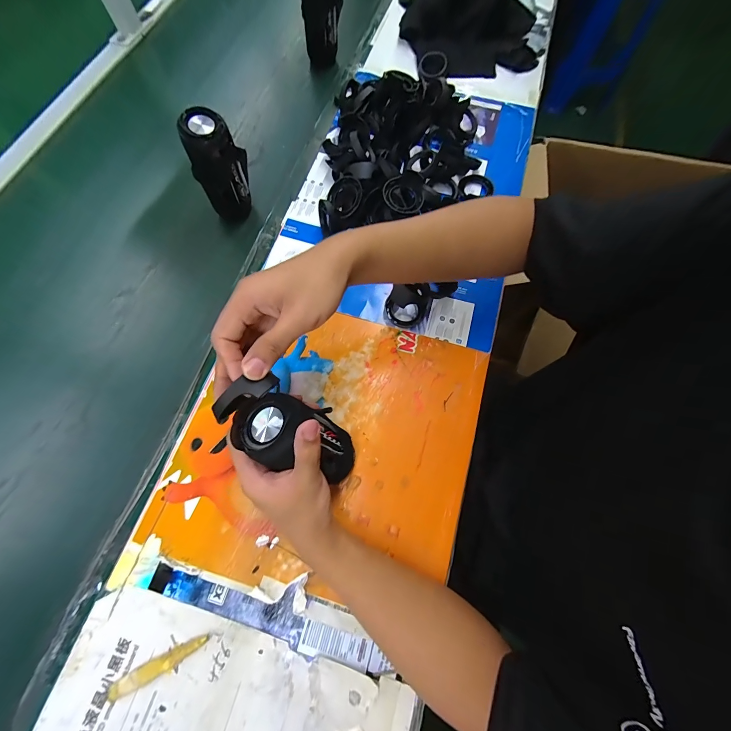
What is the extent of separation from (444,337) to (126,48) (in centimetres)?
101.7

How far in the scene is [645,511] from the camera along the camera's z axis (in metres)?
0.320

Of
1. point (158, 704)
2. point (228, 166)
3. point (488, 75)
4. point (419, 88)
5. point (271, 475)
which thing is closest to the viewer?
point (271, 475)

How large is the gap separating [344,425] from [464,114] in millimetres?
631

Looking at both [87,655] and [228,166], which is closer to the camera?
[87,655]

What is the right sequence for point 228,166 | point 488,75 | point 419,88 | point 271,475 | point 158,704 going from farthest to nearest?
1. point 488,75
2. point 419,88
3. point 228,166
4. point 158,704
5. point 271,475

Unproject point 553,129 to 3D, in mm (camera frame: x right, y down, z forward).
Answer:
(1058, -1327, 1771)

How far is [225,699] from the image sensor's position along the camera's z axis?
12.86 inches

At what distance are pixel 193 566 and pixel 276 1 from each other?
1.487m

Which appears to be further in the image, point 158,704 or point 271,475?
point 158,704

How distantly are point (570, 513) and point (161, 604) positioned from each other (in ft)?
1.566

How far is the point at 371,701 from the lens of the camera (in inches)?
13.05

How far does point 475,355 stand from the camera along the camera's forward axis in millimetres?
463

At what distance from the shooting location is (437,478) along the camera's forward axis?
1.348 ft

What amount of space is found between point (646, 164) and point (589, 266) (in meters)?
0.673

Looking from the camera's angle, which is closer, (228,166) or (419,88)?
(228,166)

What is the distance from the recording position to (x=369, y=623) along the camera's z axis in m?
0.302

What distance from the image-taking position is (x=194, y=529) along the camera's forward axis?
14.89 inches

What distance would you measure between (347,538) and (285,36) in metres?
1.480

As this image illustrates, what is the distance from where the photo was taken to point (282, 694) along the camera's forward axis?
1.087 ft

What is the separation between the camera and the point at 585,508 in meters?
0.354

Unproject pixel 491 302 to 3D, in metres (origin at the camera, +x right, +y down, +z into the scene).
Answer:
(0.198, -0.098, 0.491)

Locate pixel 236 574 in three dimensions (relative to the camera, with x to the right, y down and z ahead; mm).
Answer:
(-151, 244, 367)
